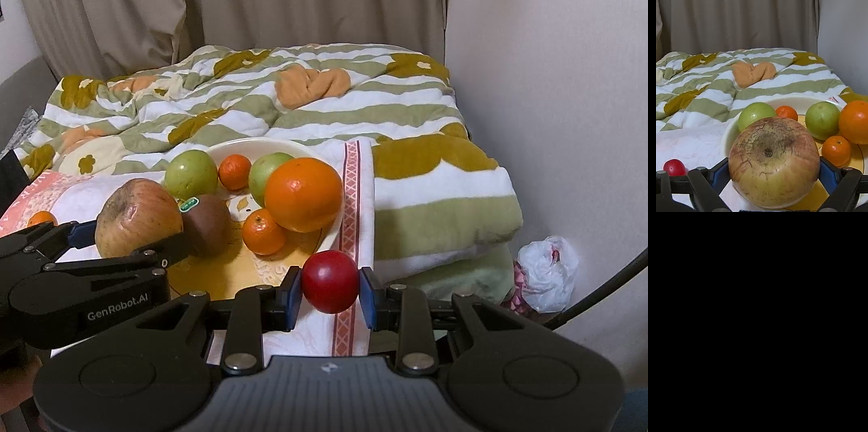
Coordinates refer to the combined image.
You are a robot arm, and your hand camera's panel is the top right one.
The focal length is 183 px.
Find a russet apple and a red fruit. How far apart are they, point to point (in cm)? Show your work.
Russet apple: at (774, 162), depth ~ 11.3 cm
Red fruit: at (674, 167), depth ~ 19.2 cm
Gap across the image ~ 12.6 cm
Depth gap = 19.2 - 11.3 = 7.9 cm
Straight-line distance = sqrt(gap across the image**2 + depth gap**2) = sqrt(12.6**2 + 7.9**2) = 14.9 cm
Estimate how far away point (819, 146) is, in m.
0.24
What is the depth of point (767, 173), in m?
0.11
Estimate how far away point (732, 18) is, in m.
1.14
